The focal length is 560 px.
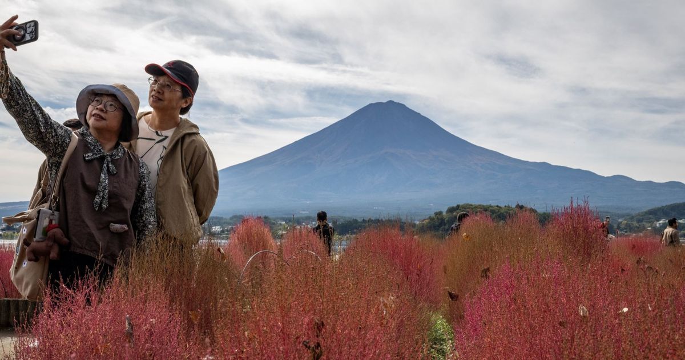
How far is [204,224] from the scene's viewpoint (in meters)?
4.33

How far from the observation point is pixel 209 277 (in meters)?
3.77

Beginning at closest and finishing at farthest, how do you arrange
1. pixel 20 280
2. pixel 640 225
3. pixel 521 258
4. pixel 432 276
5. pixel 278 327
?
1. pixel 278 327
2. pixel 20 280
3. pixel 521 258
4. pixel 432 276
5. pixel 640 225

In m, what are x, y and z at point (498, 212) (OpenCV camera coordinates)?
(5.71, 1.18, 20.64)

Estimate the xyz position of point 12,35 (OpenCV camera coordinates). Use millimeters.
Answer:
(-1478, -646, 2529)

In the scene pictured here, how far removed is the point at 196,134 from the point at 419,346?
191 centimetres

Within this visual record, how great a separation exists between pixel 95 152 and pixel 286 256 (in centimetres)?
363

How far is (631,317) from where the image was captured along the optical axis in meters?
2.73

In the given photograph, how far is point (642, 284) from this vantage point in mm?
3584

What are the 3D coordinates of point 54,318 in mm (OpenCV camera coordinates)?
(-1263, 605, 2475)

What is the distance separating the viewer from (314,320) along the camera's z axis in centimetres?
225

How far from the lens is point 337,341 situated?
223 centimetres

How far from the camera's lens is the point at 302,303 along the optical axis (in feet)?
8.09

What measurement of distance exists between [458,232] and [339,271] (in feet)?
25.5

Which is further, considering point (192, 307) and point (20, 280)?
point (192, 307)

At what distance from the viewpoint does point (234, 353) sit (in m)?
2.27

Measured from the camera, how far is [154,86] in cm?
367

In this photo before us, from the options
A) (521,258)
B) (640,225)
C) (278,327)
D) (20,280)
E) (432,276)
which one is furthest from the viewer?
(640,225)

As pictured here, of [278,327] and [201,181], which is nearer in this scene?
[278,327]

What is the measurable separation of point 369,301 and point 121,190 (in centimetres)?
143

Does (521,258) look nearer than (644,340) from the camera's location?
No

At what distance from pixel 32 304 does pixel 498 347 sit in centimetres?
475

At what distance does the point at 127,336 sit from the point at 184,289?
3.82 ft
